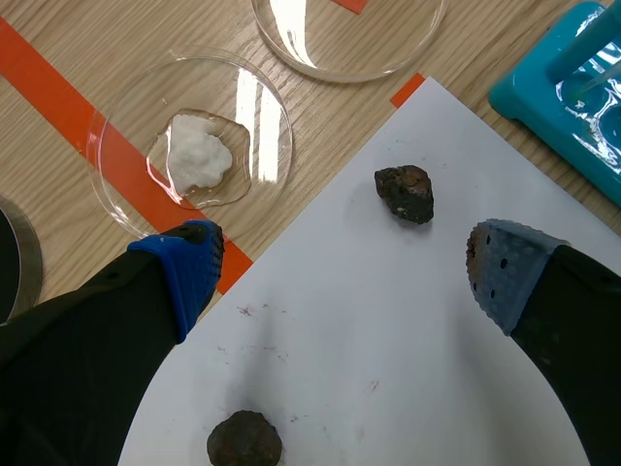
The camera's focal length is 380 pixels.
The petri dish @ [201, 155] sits 6.3 in from the camera.
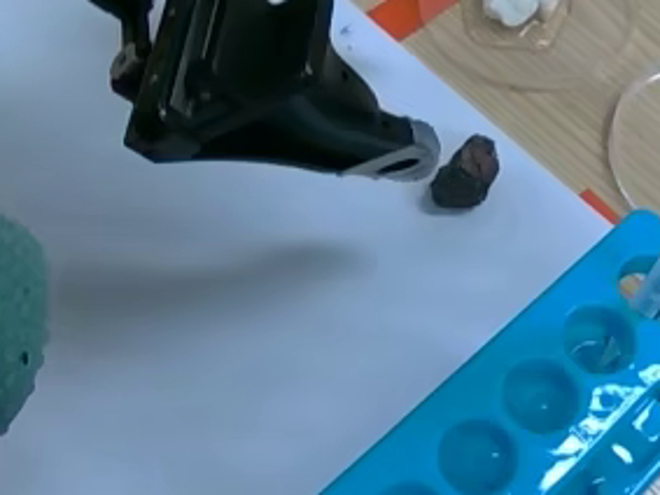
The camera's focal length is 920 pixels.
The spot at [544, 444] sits 10.3 in from the camera.
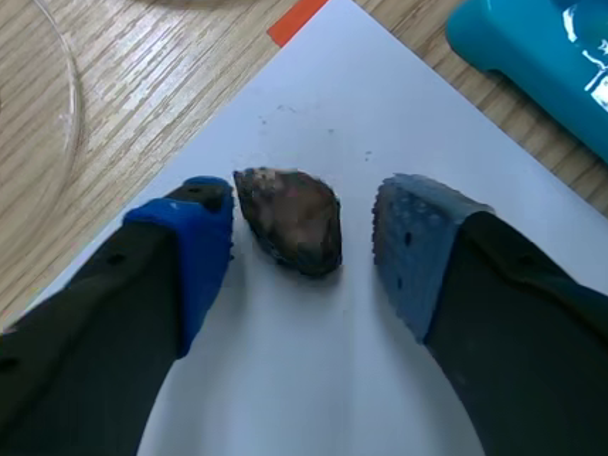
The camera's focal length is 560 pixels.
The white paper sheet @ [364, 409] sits 4.9 in from the camera.
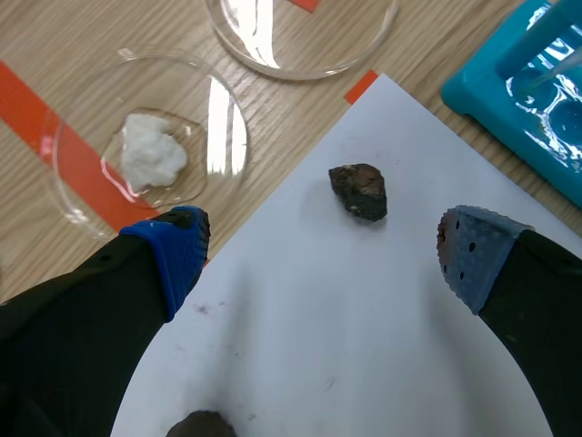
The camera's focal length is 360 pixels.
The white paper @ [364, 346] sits 6.0 in from the camera.
